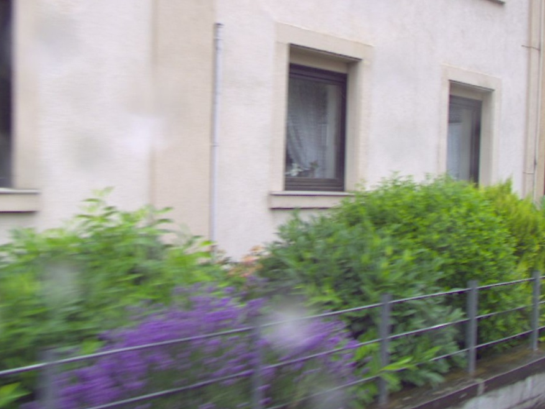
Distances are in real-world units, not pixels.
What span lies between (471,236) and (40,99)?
319 centimetres

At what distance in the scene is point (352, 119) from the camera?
22.1 ft

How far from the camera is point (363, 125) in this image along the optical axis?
21.9 feet

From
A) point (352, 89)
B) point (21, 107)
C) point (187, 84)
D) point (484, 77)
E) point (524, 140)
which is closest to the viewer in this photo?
point (21, 107)

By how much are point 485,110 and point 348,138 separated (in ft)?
9.26

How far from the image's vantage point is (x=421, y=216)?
4571 mm

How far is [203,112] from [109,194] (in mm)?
1085

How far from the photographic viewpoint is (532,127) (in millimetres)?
9133

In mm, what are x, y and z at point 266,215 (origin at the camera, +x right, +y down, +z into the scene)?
(-67, 100, 5822)

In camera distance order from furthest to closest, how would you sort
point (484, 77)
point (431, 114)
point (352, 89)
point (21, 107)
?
point (484, 77)
point (431, 114)
point (352, 89)
point (21, 107)

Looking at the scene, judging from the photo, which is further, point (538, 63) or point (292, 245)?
point (538, 63)

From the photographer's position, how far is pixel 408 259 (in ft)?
14.3

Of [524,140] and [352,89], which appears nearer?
[352,89]

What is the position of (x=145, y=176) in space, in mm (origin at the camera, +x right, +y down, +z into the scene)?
(-1033, -218, 4909)

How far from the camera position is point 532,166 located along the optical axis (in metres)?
9.18

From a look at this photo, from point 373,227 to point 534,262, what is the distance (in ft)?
5.13

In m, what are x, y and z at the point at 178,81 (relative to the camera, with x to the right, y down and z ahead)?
(-0.77, -0.96, 4.98)

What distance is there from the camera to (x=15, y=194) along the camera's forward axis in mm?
4117

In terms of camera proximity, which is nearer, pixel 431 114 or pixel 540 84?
pixel 431 114

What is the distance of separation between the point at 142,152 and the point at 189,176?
0.47 m

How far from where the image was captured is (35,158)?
4.29 meters

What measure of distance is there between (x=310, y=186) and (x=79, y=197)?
2.55 meters

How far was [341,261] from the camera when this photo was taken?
388 cm
